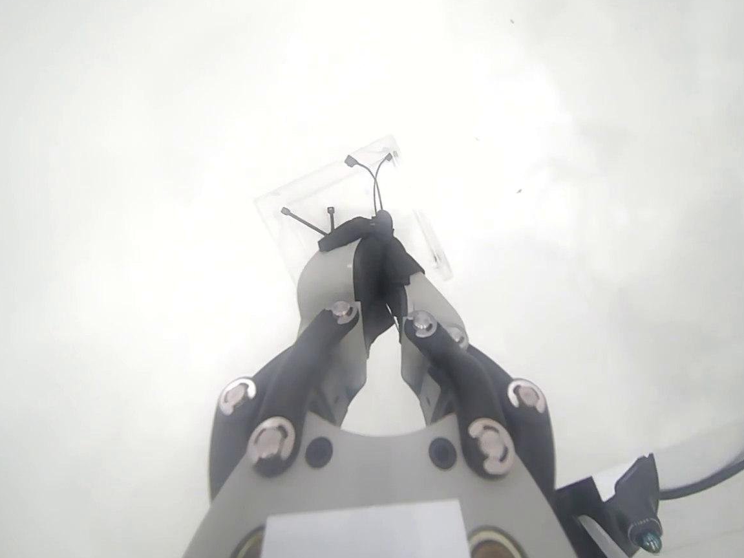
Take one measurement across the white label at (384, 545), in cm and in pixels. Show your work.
Physical span ≈ 3.3 cm
Edge pixels: (263, 545), (467, 545)
Span in pixels = 467 − 263 = 204 px
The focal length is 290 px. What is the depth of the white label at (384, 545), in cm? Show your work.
Distance from the camera = focal length × physical span ÷ span in pixels = 290 × 3.3 ÷ 204 = 4.7 cm
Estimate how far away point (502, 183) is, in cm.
20.7
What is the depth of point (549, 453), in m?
0.065
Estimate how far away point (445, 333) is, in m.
0.088
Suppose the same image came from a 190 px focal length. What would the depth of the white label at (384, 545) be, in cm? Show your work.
Distance from the camera = focal length × physical span ÷ span in pixels = 190 × 3.3 ÷ 204 = 3.1 cm
